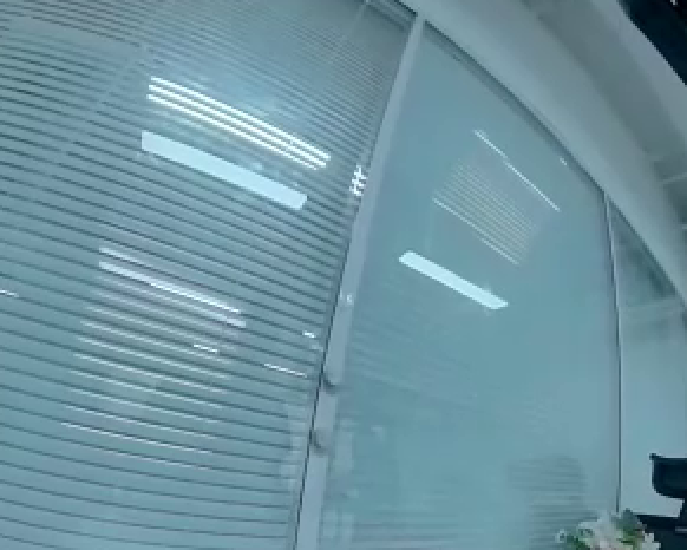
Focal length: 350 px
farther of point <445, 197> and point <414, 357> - point <445, 197>
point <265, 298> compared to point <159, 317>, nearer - point <159, 317>
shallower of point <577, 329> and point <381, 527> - point <381, 527>
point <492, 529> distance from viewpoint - 56 cm
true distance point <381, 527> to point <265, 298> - 42 cm
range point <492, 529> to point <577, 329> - 69 cm
